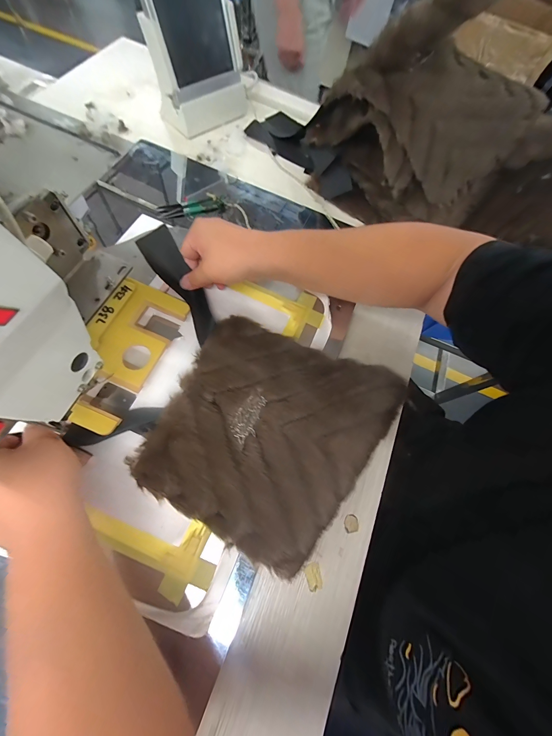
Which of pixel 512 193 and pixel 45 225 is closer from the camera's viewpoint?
pixel 45 225

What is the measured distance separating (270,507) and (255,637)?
0.133m

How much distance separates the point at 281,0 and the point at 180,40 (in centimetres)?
67.3

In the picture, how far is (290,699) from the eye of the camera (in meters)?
0.273

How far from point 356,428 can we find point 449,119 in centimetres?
44.2

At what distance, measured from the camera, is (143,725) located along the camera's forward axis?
0.190 meters

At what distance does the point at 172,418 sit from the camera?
0.311 m

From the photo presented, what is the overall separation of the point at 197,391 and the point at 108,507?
0.493 feet

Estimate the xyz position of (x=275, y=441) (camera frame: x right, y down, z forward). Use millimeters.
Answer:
(0, 84, 319)

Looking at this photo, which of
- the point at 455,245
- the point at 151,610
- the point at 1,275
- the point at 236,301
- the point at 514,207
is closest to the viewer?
the point at 1,275

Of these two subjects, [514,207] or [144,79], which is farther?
[144,79]

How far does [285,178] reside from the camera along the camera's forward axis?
1.728 ft

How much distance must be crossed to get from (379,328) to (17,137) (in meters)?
0.672

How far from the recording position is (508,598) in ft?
0.624

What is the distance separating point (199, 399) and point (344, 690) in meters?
0.442

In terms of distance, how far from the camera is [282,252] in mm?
330

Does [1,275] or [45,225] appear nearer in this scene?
[1,275]

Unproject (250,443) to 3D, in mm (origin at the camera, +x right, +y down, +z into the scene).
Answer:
(-29, 87, 318)

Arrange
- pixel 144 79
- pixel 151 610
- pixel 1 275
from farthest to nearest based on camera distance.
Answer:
1. pixel 144 79
2. pixel 151 610
3. pixel 1 275

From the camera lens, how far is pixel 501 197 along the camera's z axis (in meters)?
0.447

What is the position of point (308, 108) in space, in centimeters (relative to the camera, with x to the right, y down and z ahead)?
(7.1, -56.1, 59.9)

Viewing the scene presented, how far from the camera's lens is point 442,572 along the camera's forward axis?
237 millimetres

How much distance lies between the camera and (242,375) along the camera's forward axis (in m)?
0.342
